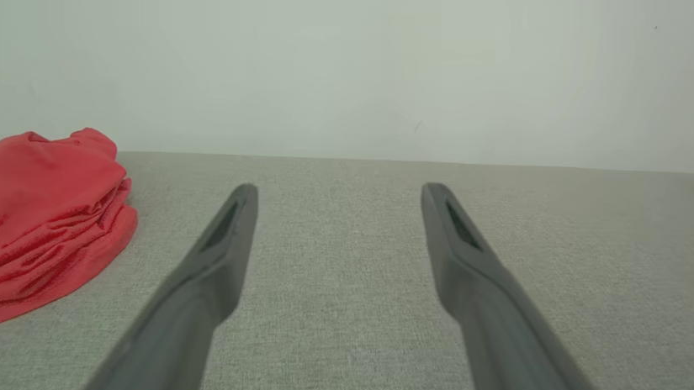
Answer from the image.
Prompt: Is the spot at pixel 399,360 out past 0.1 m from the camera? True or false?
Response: True.

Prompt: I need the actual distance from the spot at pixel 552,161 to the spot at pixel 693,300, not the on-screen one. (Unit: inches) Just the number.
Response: 17.4

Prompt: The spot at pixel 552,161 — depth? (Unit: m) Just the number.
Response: 0.722

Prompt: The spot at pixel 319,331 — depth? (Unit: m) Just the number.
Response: 0.250

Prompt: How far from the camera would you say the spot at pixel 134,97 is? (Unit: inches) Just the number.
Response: 22.7

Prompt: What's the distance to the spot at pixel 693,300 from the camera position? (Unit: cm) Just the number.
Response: 31.3

